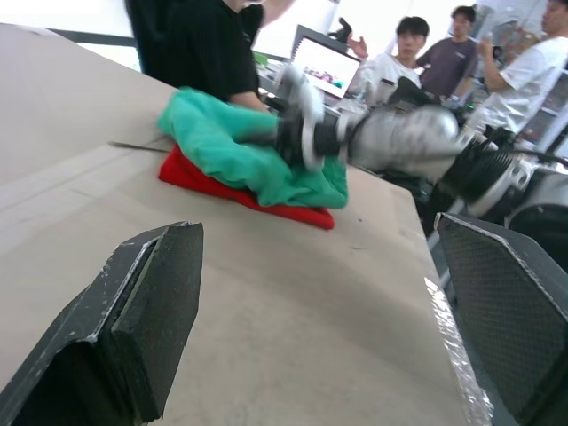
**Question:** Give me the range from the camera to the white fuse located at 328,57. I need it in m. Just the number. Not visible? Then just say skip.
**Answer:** skip

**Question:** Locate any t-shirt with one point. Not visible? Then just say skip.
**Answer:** 232,190

